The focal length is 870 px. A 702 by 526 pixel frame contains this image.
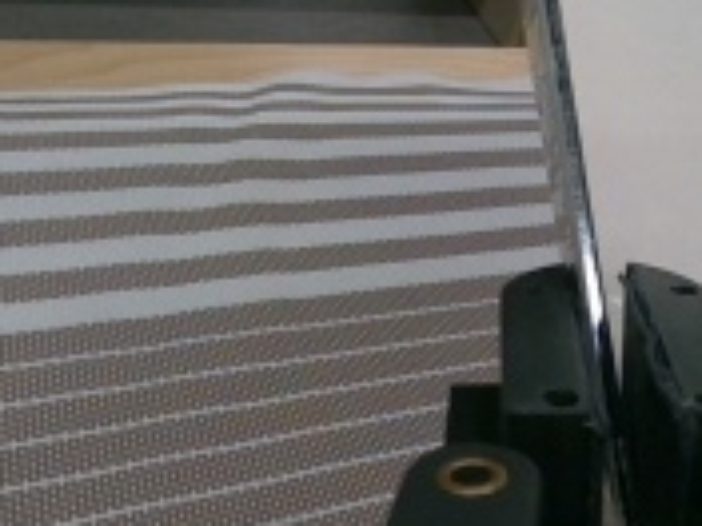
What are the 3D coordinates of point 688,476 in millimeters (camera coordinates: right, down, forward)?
(29, 18, 70)

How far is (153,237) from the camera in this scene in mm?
293

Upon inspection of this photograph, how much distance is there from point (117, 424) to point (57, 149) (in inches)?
4.60

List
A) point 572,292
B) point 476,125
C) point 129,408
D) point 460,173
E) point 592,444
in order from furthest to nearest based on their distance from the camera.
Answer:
point 476,125 → point 460,173 → point 129,408 → point 572,292 → point 592,444

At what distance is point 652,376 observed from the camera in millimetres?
80

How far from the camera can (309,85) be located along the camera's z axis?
0.39m

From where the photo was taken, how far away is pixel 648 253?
0.14 meters

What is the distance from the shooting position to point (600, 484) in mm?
75

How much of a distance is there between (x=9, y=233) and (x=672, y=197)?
211 millimetres

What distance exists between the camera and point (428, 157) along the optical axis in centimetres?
34.8

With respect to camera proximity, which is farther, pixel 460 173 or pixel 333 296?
pixel 460 173

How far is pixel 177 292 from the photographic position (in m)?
0.28

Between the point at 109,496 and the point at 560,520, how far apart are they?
0.17 m

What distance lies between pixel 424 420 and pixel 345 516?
0.04 metres

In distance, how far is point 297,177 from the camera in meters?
0.33

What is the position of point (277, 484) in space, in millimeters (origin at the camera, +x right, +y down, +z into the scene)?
(-18, 58, 232)

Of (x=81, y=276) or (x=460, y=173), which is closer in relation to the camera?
(x=81, y=276)

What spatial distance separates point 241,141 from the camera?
1.102ft

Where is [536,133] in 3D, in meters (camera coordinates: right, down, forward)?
(0.082, -0.057, 0.375)

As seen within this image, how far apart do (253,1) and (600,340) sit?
5.369 feet

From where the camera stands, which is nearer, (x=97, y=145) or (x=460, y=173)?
(x=97, y=145)

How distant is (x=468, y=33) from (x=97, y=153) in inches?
58.19

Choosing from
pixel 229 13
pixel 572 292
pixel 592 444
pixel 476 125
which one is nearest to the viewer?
pixel 592 444
